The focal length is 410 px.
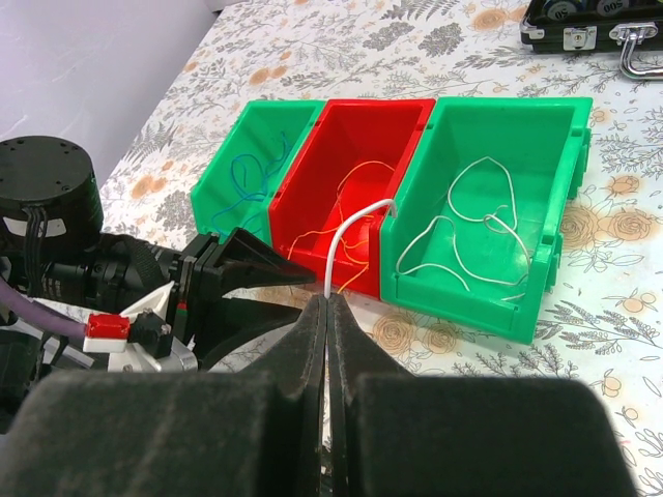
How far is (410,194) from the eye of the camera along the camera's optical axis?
0.335 m

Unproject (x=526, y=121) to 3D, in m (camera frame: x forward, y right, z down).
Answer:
(0.318, 0.153, -0.104)

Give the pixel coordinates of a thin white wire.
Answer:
(329, 260)

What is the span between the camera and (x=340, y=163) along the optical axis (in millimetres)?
455

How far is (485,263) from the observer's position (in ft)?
1.141

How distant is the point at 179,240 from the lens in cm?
54.5

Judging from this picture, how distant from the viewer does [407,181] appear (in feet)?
1.101

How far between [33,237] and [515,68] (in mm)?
467

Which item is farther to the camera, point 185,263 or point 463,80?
point 463,80

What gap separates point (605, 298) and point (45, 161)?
38.4 cm

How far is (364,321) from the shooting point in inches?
14.67

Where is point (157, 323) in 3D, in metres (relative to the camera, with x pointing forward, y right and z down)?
(0.231, -0.099, 0.040)

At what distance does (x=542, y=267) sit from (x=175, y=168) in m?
0.556

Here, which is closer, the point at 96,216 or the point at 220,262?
the point at 96,216

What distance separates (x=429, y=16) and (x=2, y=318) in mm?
581

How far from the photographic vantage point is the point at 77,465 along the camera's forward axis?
0.030 m

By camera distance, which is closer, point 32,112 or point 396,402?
point 396,402

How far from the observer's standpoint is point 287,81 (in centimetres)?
62.2
